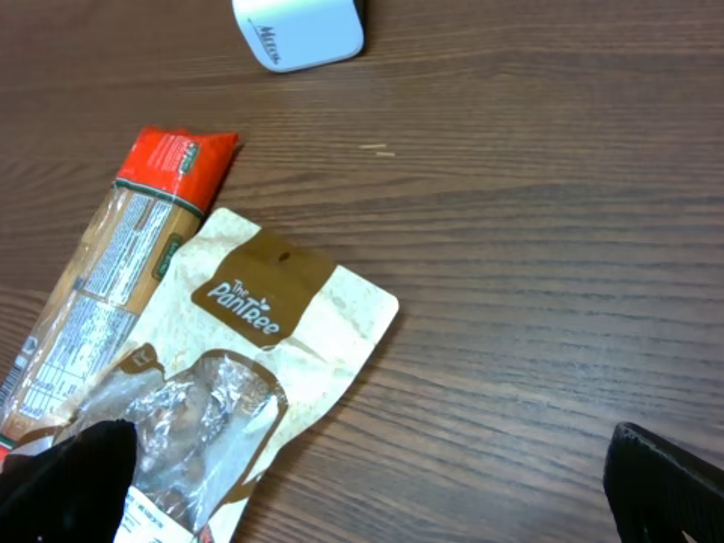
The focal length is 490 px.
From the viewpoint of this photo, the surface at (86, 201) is 41.6 cm away.
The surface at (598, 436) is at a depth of 23.0 cm.
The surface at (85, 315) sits 31.7 cm from the camera.
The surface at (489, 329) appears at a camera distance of 26.5 cm.
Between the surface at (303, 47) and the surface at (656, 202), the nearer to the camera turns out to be the surface at (656, 202).
